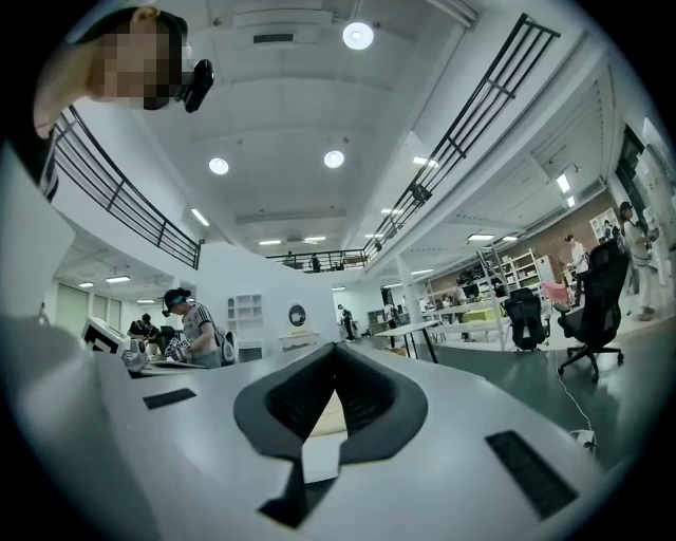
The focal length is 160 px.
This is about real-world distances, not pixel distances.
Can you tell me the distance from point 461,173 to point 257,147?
5206mm

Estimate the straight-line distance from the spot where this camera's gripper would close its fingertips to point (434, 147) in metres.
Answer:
4.131

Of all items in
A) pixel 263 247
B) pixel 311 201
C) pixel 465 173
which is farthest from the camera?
pixel 263 247

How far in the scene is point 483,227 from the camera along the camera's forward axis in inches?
125.06

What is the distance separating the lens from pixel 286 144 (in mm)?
3962

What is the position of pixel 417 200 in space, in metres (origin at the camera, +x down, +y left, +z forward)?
(-1.641, -1.960, 3.540)

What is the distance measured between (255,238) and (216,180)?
398.5cm

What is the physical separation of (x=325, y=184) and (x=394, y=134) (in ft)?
10.251

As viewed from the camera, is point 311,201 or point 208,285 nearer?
point 208,285

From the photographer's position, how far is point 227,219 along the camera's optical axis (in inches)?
234.72

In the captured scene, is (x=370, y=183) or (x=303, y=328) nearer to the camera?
(x=303, y=328)

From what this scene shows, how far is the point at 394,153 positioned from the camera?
3.739m

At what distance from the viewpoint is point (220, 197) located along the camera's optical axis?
5.148 metres

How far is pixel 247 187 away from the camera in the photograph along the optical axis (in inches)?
202.65

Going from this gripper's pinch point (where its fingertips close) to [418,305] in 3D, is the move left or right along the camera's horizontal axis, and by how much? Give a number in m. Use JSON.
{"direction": "right", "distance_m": 2.038}

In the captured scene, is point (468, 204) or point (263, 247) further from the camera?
point (263, 247)

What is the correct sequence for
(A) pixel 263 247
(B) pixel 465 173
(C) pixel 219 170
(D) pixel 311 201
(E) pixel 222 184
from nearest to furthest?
(B) pixel 465 173 → (C) pixel 219 170 → (E) pixel 222 184 → (D) pixel 311 201 → (A) pixel 263 247

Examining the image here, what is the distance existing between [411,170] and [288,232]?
21.369 ft

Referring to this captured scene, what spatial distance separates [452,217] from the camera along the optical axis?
257.5 centimetres

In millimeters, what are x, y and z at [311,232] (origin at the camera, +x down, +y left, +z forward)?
(-1874, 1520, 8700)

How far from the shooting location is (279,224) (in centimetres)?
755.5

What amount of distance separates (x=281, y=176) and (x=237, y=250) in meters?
3.020

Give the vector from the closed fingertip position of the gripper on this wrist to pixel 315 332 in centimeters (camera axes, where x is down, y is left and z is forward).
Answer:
(170.4, 60.9, 395.0)

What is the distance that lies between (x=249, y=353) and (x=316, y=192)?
598.6 cm

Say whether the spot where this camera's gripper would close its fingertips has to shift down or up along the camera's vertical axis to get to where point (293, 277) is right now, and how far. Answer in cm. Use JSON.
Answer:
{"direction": "down", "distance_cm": 25.5}

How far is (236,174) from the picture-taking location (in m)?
4.505

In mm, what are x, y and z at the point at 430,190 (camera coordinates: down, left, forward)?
(-1744, -2113, 3167)
